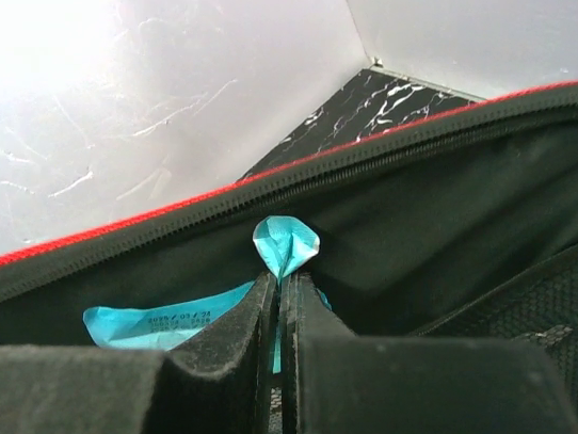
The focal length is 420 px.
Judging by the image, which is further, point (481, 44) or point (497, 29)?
point (481, 44)

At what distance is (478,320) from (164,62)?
1.683 feet

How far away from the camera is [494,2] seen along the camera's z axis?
0.453 meters

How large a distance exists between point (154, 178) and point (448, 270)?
20.94 inches

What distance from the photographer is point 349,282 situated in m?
0.147

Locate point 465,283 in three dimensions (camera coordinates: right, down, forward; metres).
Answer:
(0.065, 0.024, 0.152)

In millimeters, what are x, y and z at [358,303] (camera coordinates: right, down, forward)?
(26, 32, 152)

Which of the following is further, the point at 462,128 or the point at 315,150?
the point at 315,150

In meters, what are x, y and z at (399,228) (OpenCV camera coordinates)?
(0.037, 0.004, 0.138)

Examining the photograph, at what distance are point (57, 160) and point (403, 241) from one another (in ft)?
1.698

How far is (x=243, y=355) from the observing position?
7.2 centimetres

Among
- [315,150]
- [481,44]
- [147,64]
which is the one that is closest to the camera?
[481,44]

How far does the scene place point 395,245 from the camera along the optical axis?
14.1cm

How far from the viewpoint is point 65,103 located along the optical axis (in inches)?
20.09

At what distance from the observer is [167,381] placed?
0.038 meters

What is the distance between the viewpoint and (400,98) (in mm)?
599

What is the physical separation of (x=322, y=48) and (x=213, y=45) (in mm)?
182

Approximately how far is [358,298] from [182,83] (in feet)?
1.637

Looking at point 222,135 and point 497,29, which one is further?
point 222,135

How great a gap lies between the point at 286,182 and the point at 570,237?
0.101 m

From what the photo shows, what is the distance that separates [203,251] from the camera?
136 mm

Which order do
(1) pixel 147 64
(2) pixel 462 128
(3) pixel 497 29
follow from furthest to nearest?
1. (1) pixel 147 64
2. (3) pixel 497 29
3. (2) pixel 462 128

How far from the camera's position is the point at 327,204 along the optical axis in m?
0.132
